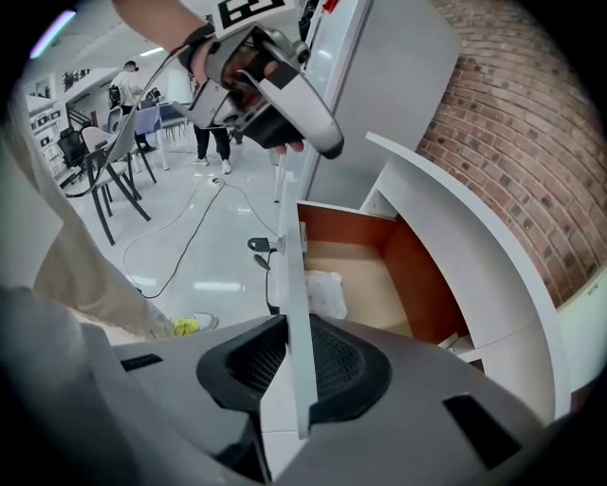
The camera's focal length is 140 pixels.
<question>Relative to the camera, is pixel (x=377, y=241) farther off than pixel (x=211, y=121)?</question>
<answer>Yes</answer>
<question>How much distance separates the camera from pixel (x=383, y=256)? Answer in a sentence.</question>
<answer>Pixel (x=383, y=256) has a depth from the camera of 0.322 meters.</answer>
<question>What is the depth value of pixel (x=198, y=320)? Answer in a sentence.</question>
<answer>The z-distance from the camera to pixel (x=198, y=320) is 0.491 meters.</answer>
<question>Depth of pixel (x=410, y=215) from the viewer? Answer in a sentence.</question>
<answer>Pixel (x=410, y=215) lies at roughly 0.189 meters from the camera.</answer>
<question>camera to pixel (x=228, y=166) distance pls
Answer in a sentence.</question>
<answer>The z-distance from the camera to pixel (x=228, y=166) is 1.470 meters.</answer>
<question>Measure how far pixel (x=237, y=289) and pixel (x=383, y=256) are from each other. Answer in a sentence.</question>
<answer>distance from pixel (x=237, y=289) to pixel (x=383, y=256) is roughly 0.688 meters</answer>
